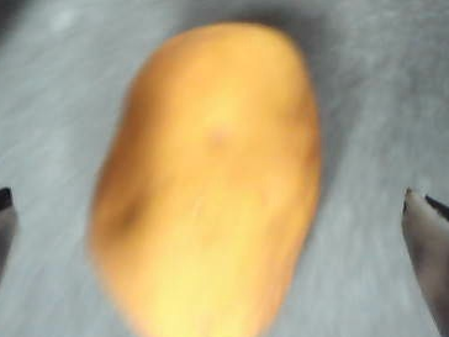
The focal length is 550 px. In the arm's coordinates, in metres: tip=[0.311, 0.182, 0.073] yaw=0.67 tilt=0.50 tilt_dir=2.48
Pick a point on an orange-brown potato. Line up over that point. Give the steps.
Orange-brown potato: pixel (209, 178)
Going straight down, the gripper lands at: (211, 203)
Error right in the picture ≈ -0.001 m
Error up in the picture ≈ 0.006 m
Picture right, in the arm's axes = (cos(yaw), sin(yaw)) = (cos(0.67), sin(0.67)) = (0.784, 0.621)
Picture up, in the arm's axes = (-sin(yaw), cos(yaw)) = (-0.621, 0.784)
Move = error right × picture right + error up × picture up = -0.001 × (0.784, 0.621) + 0.006 × (-0.621, 0.784) = (-0.005, 0.004) m
New position = tip + move = (0.311, 0.182) + (-0.005, 0.004) = (0.306, 0.186) m
Length of the move = √((-0.005)² + 0.004²) = 0.006 m
Lined up to begin with (within 0.02 m)? 0.006 < 0.02, so yes
